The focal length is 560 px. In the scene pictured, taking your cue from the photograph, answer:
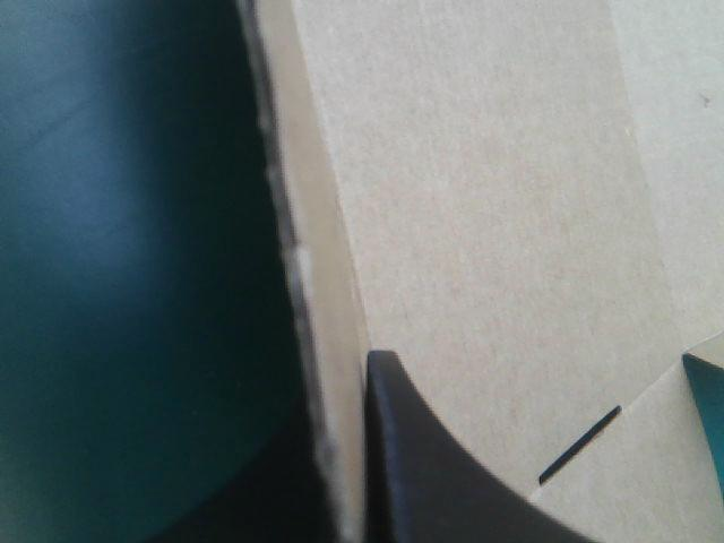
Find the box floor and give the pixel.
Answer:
(485, 227)

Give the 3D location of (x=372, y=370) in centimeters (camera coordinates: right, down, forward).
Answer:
(0.3, 2.4, 10.4)

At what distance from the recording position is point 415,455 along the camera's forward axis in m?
0.08

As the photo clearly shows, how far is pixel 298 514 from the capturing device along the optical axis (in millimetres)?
63

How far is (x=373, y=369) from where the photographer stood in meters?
0.10

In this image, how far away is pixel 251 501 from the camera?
2.61 inches

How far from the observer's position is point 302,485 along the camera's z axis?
70 millimetres

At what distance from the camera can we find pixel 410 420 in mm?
87

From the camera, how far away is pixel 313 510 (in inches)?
2.52

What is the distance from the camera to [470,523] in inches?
2.41

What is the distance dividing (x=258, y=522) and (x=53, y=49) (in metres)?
0.15

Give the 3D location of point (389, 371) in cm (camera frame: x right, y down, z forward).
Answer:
(0.6, 2.4, 10.4)
